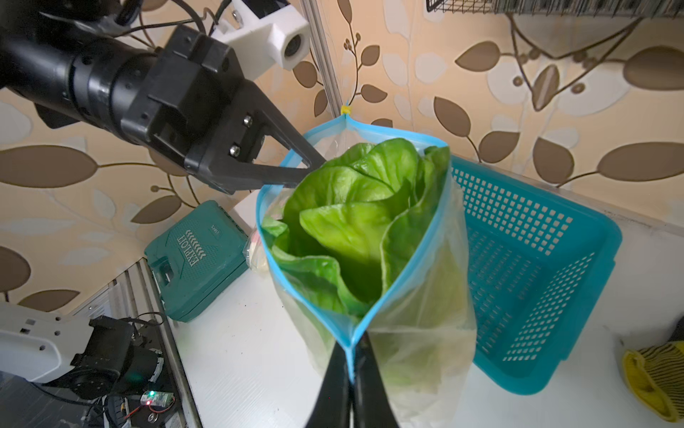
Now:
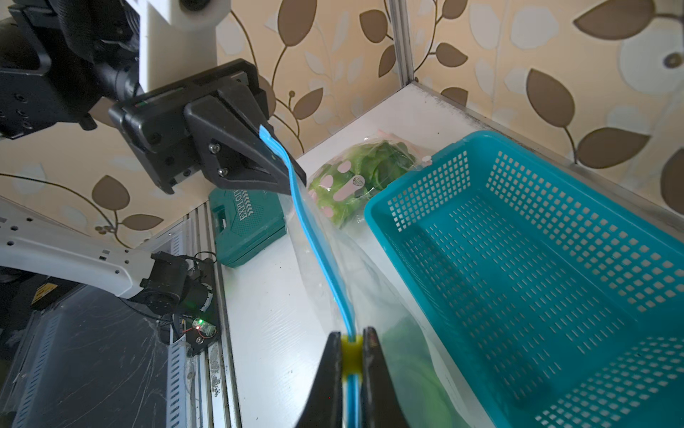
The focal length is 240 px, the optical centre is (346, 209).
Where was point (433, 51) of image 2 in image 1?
[358, 92]
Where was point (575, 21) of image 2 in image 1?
[456, 61]
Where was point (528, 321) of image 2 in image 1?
[479, 286]
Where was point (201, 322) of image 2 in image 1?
[153, 394]
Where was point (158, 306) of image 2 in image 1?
[88, 389]
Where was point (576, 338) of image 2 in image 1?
[515, 288]
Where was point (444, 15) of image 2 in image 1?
[363, 63]
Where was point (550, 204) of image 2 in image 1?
[471, 190]
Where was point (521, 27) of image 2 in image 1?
[421, 68]
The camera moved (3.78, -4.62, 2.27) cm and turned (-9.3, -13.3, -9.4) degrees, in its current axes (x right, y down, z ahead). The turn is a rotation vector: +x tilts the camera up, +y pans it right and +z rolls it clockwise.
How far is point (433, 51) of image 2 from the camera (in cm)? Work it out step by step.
In image 1: (358, 92)
Lens distortion: small, but non-square pixels can throw off triangulation
Estimated depth ≈ 63.2 cm
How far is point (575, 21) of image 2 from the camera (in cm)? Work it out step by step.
In image 1: (456, 61)
Lens distortion: small, but non-square pixels can throw off triangulation
Estimated depth ≈ 34.7 cm
